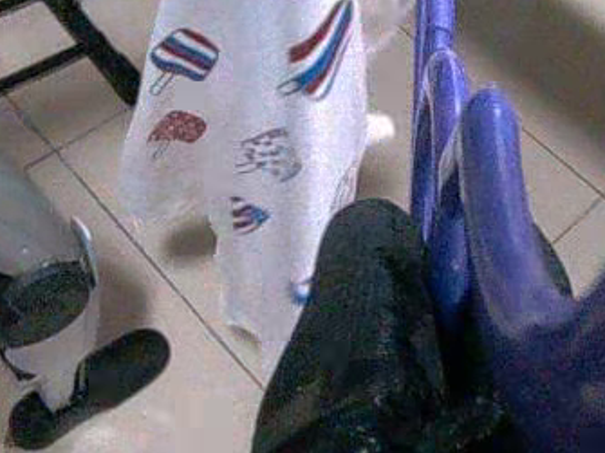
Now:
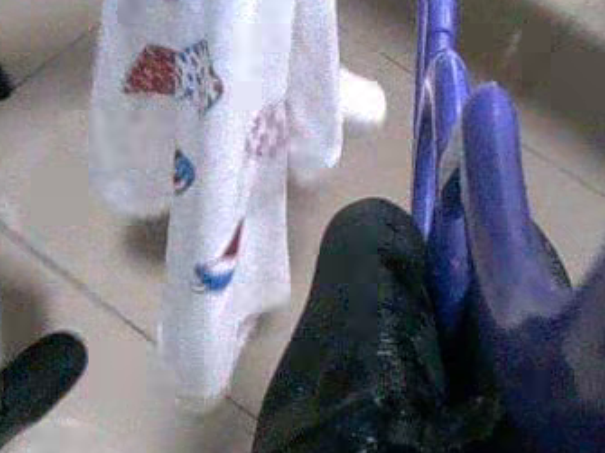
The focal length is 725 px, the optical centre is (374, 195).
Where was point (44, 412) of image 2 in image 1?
[124, 398]
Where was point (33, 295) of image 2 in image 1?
[133, 291]
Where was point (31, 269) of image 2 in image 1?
[134, 266]
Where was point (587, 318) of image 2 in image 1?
on the gripper
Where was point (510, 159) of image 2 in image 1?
on the gripper
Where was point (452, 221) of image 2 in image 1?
on the gripper
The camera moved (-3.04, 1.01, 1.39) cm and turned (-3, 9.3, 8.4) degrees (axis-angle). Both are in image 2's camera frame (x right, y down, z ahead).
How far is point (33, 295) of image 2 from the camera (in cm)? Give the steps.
In image 1: (133, 291)
Lens distortion: small
With the camera's turn undone = (133, 291) rotated by (3, -9.3, -8.4) degrees = (12, 303)
Shift in x = 12 − 33 = -21 px
Pixels from centre = 12 − 374 = -362 px
Depth = (focal length × move right − pixels from centre × move ahead) / shift = (725 × (-3.04) − (-362) × 1.39) / (-21) = (-2204 − (-503.18)) / (-21) = -1700.82 / (-21) = 81.0 cm
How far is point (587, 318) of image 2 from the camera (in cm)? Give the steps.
In image 1: it moves with the camera, so can't triangulate
Estimated depth ≈ 6.1 cm
